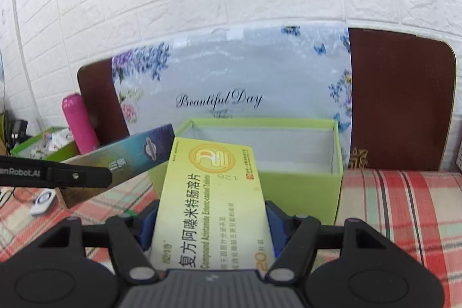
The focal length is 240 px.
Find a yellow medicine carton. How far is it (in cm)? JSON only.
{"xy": [211, 222], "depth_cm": 12.0}
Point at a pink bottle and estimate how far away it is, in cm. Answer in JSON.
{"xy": [72, 104], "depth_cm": 52.9}
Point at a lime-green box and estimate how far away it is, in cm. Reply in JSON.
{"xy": [297, 154], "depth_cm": 41.1}
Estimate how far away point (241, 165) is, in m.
0.163
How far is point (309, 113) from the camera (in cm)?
37.6
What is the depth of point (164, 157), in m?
0.259
